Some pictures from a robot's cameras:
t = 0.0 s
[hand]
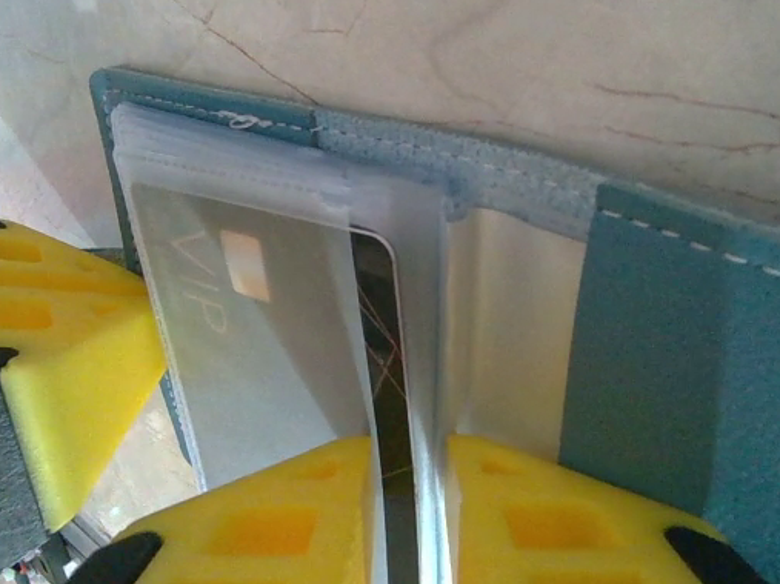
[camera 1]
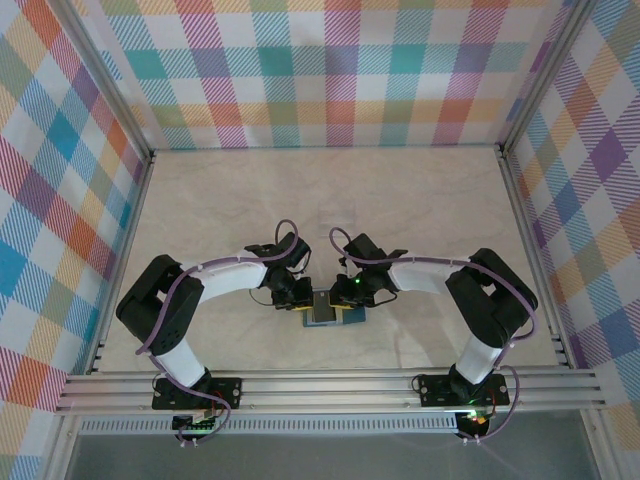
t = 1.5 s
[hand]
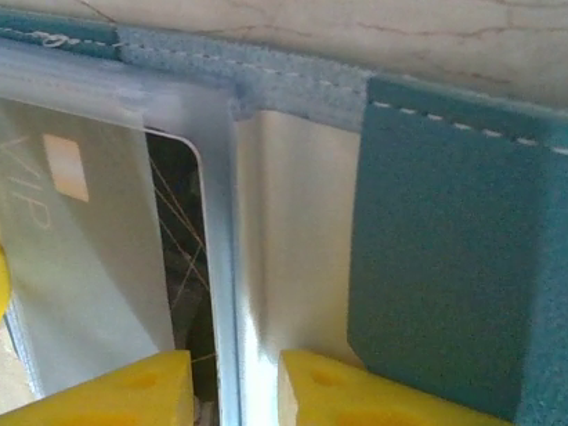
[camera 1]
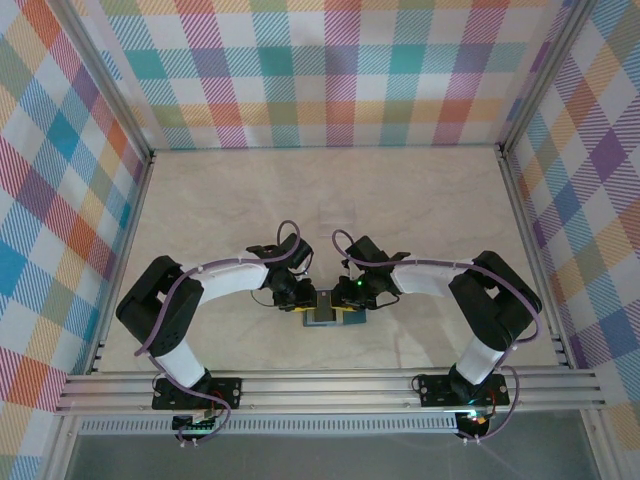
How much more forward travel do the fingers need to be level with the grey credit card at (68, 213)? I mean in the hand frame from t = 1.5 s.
0.015m

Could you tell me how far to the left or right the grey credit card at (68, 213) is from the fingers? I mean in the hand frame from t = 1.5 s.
left by 0.029m

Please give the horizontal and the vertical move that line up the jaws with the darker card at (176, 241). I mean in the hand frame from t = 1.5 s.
left by 0.009m, up by 0.026m

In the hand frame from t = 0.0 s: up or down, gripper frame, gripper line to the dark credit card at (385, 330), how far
up by 0.025m

